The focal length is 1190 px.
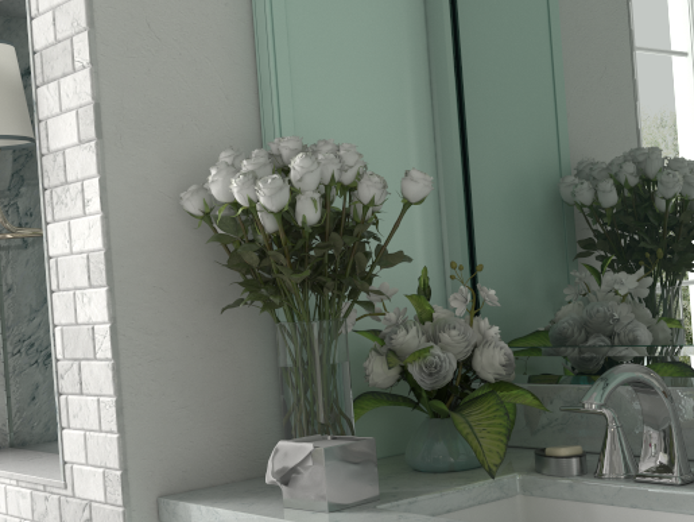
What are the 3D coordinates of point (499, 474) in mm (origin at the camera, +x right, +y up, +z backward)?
(279, -390, -2169)

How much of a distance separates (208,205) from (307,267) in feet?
0.88

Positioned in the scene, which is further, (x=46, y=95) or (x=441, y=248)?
(x=441, y=248)

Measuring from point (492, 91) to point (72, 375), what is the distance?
103 cm

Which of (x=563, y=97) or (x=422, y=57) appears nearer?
(x=563, y=97)

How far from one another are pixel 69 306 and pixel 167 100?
1.43 ft

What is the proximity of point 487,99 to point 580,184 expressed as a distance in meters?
0.31

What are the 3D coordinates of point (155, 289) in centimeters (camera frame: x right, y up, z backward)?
(-36, -5, -225)

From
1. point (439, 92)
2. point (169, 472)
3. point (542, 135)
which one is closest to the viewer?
point (169, 472)

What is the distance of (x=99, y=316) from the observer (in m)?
2.22

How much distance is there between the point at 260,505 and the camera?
2.05 m

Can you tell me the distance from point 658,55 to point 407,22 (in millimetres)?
634

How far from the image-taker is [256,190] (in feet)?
6.65

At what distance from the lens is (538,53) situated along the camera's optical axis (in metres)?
2.40

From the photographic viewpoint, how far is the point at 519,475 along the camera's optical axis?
2.17 meters

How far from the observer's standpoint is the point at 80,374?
229 cm

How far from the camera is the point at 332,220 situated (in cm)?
213

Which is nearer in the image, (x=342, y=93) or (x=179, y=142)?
(x=179, y=142)

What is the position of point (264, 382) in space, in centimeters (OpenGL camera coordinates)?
(-16, -24, -239)

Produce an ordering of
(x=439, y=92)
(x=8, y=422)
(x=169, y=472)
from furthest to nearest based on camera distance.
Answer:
1. (x=8, y=422)
2. (x=439, y=92)
3. (x=169, y=472)

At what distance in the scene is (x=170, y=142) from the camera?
7.51 feet

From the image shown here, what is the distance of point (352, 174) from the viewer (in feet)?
6.88

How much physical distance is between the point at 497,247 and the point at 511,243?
40 millimetres
